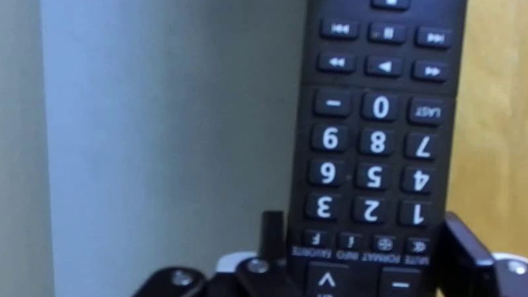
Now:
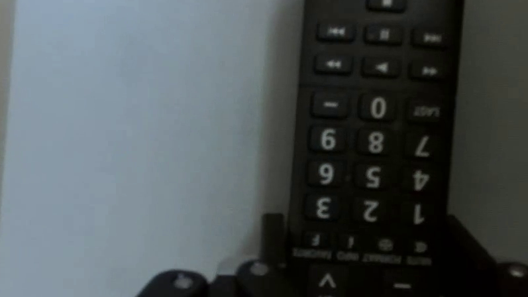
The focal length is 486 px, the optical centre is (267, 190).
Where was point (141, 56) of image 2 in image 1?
[101, 166]
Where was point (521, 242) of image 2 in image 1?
hidden
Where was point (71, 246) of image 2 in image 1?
[82, 245]
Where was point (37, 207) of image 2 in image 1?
[66, 231]
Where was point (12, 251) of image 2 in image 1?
[58, 250]
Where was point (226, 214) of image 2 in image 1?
[144, 226]
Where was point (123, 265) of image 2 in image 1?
[104, 251]
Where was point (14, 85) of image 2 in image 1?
[51, 183]
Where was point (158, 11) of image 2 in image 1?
[106, 147]
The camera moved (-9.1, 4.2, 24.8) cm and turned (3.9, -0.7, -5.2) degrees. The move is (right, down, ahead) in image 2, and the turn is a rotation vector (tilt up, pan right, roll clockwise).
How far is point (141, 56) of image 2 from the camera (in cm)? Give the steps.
In image 1: (101, 166)
Lens distortion: small
With the camera's turn undone = (101, 166) rotated by (-3.9, 0.7, 5.2) degrees = (109, 185)
Parallax in y = 185 - 56 = 129 px
Pixels from centre = 185 - 190 = -5 px
Depth = (focal length * move down - pixels from centre * move ahead) / parallax = (486 * 4.2 - (-5) * 24.8) / 129 = (2041.2 - (-124)) / 129 = 2165.2 / 129 = 16.8 cm
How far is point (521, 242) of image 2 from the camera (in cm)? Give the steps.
In image 1: hidden, so can't triangulate
Estimated depth: about 17.3 cm
